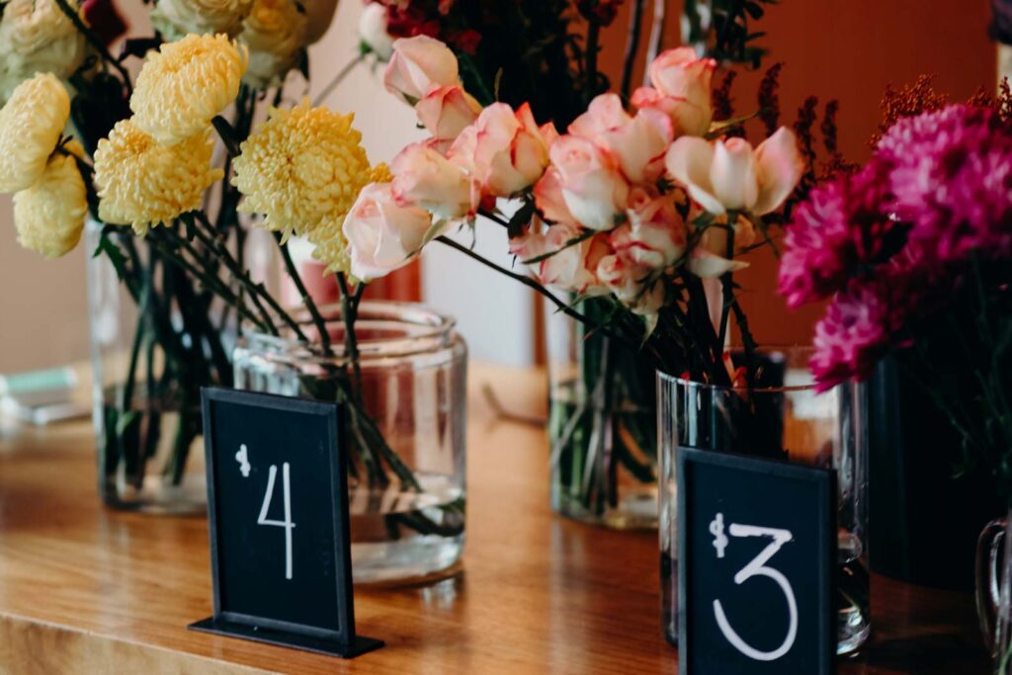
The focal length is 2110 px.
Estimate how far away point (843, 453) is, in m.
1.36
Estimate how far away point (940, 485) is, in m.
1.48
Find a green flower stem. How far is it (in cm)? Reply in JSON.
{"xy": [543, 292], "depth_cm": 130.1}
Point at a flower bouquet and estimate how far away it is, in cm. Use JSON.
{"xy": [596, 237], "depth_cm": 122.3}
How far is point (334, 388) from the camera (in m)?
1.55
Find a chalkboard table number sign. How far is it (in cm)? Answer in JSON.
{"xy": [280, 522], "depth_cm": 144.1}
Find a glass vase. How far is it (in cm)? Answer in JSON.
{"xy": [785, 439], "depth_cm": 132.7}
